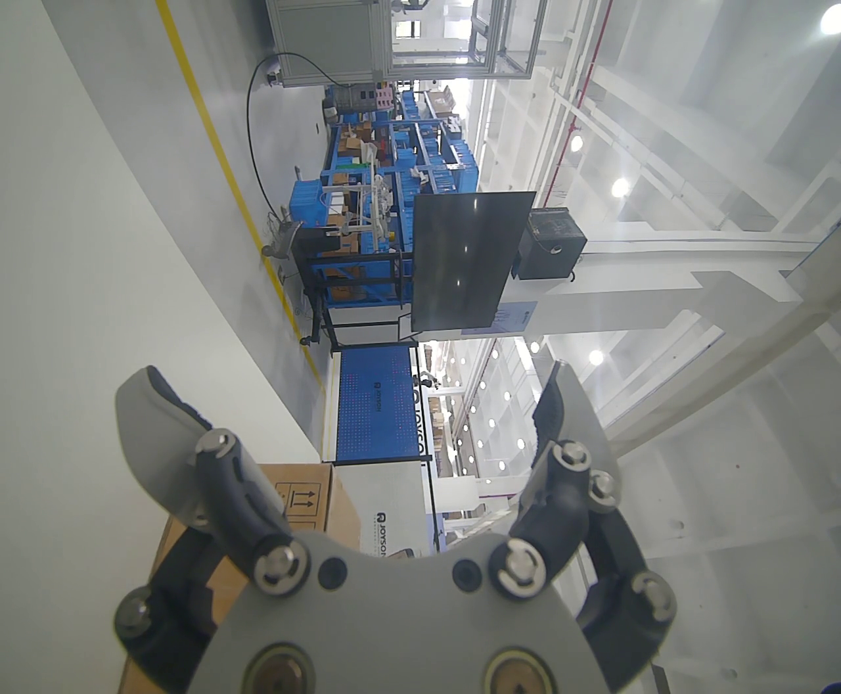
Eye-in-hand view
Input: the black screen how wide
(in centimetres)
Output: 78
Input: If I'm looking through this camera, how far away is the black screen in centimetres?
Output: 241
